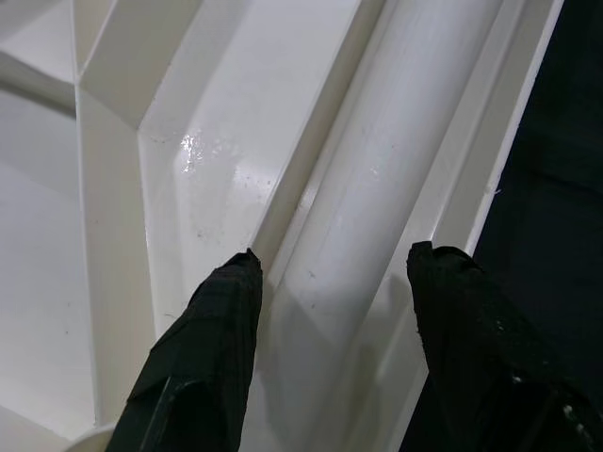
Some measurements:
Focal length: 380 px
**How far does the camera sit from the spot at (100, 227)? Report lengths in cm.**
12.2

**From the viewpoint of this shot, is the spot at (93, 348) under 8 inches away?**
Yep

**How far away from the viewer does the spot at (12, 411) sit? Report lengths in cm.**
13.6

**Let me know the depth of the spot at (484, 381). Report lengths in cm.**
6.4

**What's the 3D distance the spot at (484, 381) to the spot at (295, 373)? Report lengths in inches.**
2.0

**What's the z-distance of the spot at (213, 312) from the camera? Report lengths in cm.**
7.2

